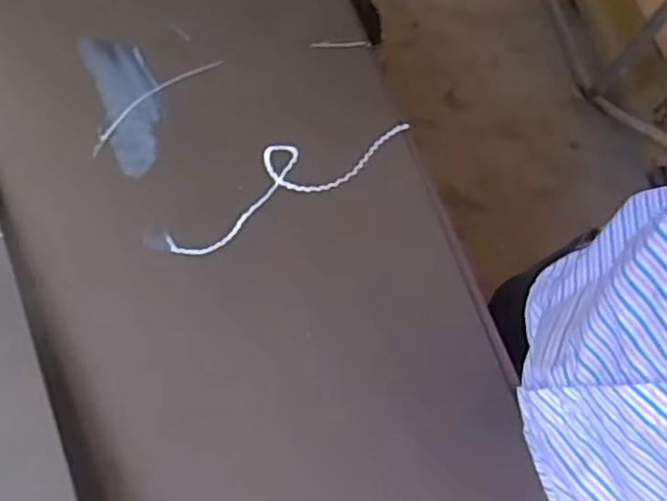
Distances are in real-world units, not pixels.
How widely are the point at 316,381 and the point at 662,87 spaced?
118.6cm

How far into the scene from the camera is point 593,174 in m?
1.69

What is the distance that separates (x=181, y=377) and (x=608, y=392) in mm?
345

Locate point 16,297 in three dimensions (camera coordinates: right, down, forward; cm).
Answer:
(-25.2, 3.7, 55.4)

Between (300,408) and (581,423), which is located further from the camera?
(300,408)

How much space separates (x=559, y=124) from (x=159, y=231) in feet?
4.94

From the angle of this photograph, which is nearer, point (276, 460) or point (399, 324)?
point (276, 460)

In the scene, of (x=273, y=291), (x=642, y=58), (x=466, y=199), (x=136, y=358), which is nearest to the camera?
(x=136, y=358)

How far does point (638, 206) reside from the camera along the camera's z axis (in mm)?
532

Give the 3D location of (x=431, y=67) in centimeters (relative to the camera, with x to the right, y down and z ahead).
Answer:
(25.5, -47.4, 181.1)

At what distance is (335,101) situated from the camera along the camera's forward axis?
2.502 ft

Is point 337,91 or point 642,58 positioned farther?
point 642,58

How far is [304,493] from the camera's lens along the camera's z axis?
0.56m

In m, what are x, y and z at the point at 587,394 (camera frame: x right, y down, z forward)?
(0.135, 0.077, 0.370)

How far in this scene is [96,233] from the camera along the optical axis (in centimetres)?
61.1

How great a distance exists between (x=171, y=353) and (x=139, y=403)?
0.05 meters

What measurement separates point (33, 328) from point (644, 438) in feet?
1.45

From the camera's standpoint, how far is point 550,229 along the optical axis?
5.224 feet

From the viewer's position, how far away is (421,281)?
661 millimetres

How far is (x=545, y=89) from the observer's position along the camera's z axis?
190.5 cm

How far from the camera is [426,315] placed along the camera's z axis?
64.1 cm

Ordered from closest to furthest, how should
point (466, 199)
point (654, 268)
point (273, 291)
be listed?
point (654, 268)
point (273, 291)
point (466, 199)

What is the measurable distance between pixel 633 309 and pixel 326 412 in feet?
1.02
